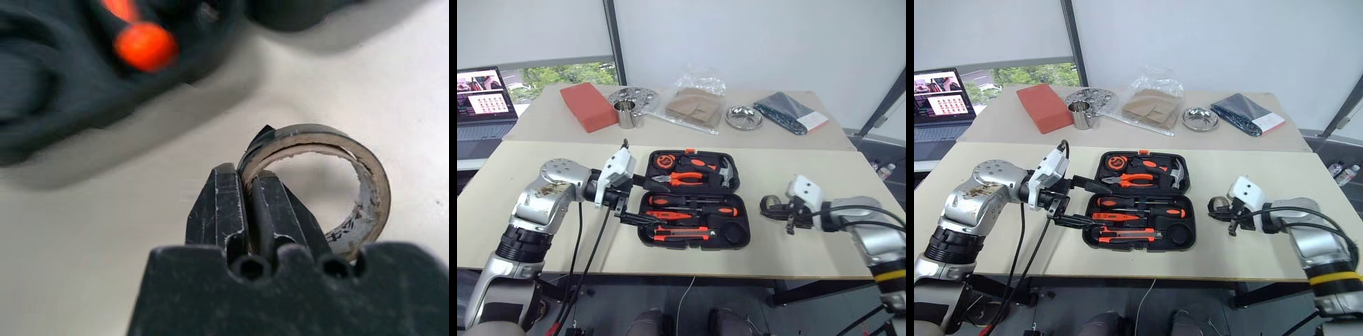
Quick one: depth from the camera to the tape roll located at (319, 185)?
Around 11.4 centimetres.
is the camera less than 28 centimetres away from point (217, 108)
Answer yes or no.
Yes.
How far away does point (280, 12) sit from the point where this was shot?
Somewhere near 13.4 centimetres.
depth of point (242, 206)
It's roughly 7.4 centimetres from the lens.
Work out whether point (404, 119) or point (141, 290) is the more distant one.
The farther one is point (404, 119).
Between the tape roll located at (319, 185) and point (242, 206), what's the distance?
5.3 centimetres
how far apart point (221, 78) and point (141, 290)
I get 10.9 centimetres.
